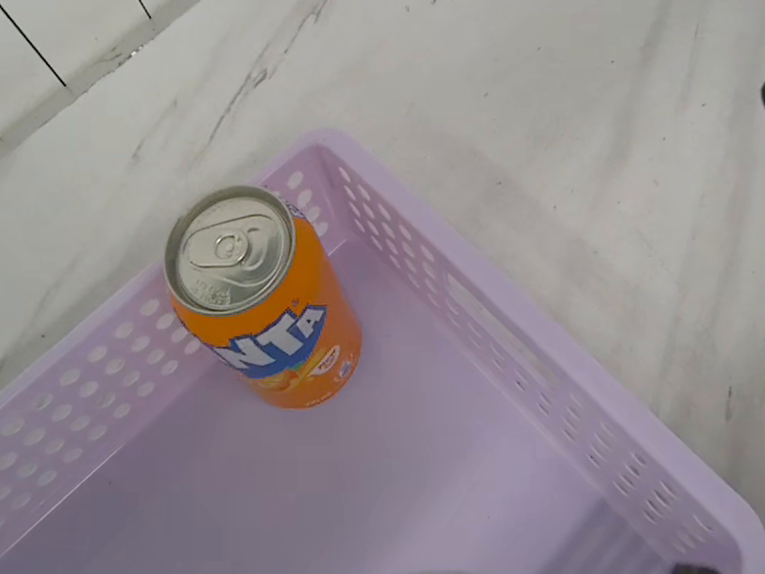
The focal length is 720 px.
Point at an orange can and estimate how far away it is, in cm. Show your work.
Pixel: (261, 301)
Edges: (193, 334), (331, 265)
Apparent size = √((331 − 193)² + (334 − 265)²) = 154 px
Physical size ≈ 6.0 cm
Distance = focal length × physical size ÷ apparent size = 720 × 6.0 ÷ 154 = 28.1 cm
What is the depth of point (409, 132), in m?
0.42
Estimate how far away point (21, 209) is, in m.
0.44
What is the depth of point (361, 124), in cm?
42.9
